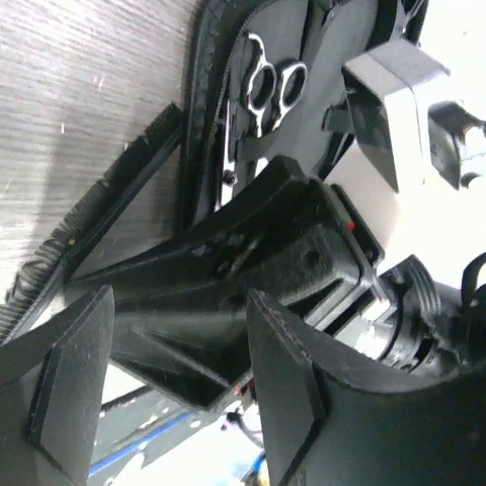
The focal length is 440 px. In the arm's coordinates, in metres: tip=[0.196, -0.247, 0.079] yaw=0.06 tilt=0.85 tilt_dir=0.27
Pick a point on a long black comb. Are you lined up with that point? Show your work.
Long black comb: at (45, 273)
Going straight down, the gripper lands at: (59, 217)
Gap right in the image ≈ -0.012 m
Gap up in the image ≈ -0.024 m
Image right, in the arm's axes = (cos(yaw), sin(yaw)) = (cos(0.06), sin(0.06)) = (0.998, 0.060)
Image up, in the arm's axes = (-sin(yaw), cos(yaw)) = (-0.060, 0.998)
Move = gap right × image right + gap up × image up = -0.012 × (0.998, 0.060) + (-0.024) × (-0.060, 0.998) = (-0.011, -0.025) m
Target = tip + move = (0.196, -0.247) + (-0.011, -0.025) = (0.185, -0.272) m
Length of the move = √((-0.011)² + (-0.025)²) = 0.027 m
Lined up (within 0.02 m)? 0.027 ≥ 0.02, so no
